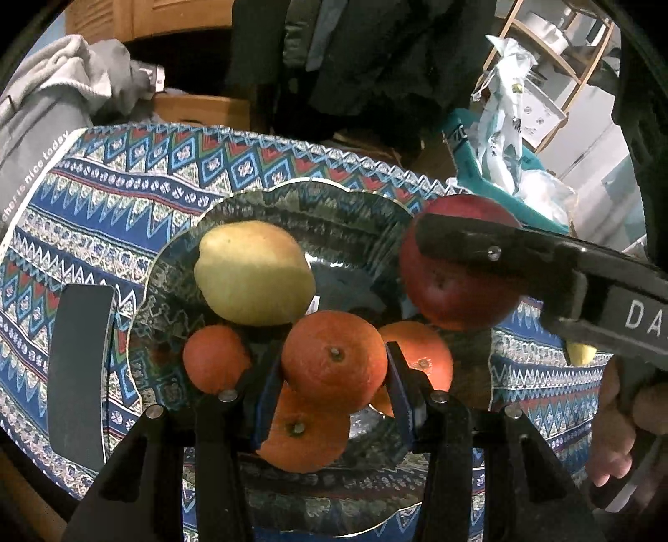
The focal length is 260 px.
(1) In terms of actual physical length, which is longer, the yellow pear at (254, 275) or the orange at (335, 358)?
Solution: the yellow pear
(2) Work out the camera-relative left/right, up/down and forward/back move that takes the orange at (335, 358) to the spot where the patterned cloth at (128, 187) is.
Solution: 20.7 centimetres to the left, 12.3 centimetres up, 9.4 centimetres forward
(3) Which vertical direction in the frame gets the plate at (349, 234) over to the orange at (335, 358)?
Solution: down
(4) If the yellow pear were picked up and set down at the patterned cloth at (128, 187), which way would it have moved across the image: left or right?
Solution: left
